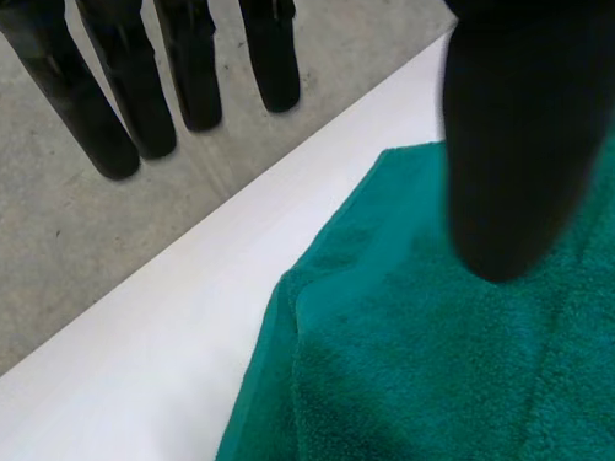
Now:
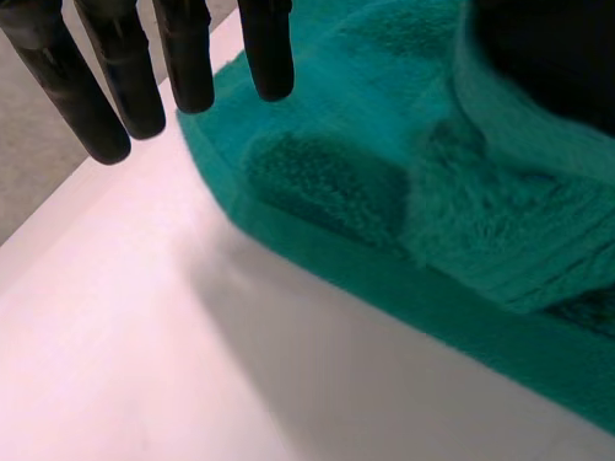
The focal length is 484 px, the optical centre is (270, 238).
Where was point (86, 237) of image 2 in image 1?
[23, 458]
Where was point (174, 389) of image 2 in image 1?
out of view
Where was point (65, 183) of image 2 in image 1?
[8, 376]
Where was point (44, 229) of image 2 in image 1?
out of view
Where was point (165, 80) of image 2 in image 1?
[118, 286]
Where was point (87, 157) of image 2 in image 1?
[34, 351]
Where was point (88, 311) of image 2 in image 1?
out of view
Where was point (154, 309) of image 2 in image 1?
out of view
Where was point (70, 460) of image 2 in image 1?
out of view
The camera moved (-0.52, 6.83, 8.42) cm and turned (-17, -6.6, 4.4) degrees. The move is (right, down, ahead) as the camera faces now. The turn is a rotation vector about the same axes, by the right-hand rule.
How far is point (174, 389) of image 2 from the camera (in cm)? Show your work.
Same point in image 1: out of view, so can't triangulate
Depth by eye ~ 18.4 cm
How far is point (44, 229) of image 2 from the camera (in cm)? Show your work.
Same point in image 1: out of view, so can't triangulate
Depth by eye ~ 46.4 cm
